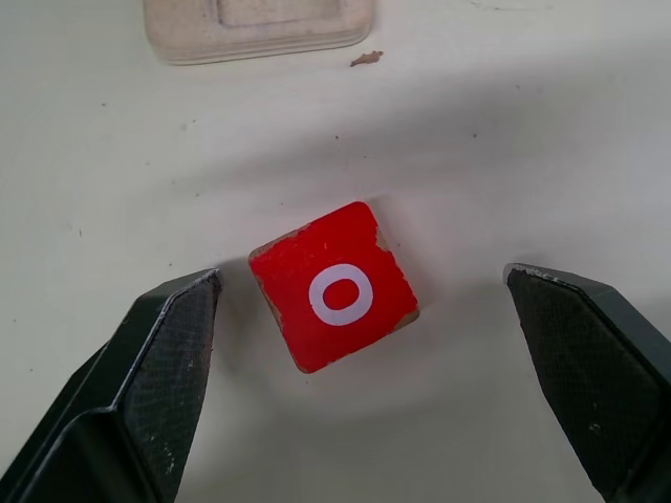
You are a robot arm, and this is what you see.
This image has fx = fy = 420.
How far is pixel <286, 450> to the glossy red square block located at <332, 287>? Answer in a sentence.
They're about 0.041 meters apart.
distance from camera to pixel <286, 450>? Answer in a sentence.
Pixel <286, 450> sits about 0.099 meters away.
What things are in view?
A lettered block, gripper fingers, and part of a beige object
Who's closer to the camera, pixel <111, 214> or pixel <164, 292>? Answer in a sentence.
Pixel <164, 292> is the nearer one.
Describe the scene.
A worn red block with a white ring-shaped mark, like an O or a zero, lies on a pale surface between two dark gripper fingers. Part of a beige object with rounded corners shows at the top edge, and a few small specks are scattered around.
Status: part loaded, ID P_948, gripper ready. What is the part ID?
P_948
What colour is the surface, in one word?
White
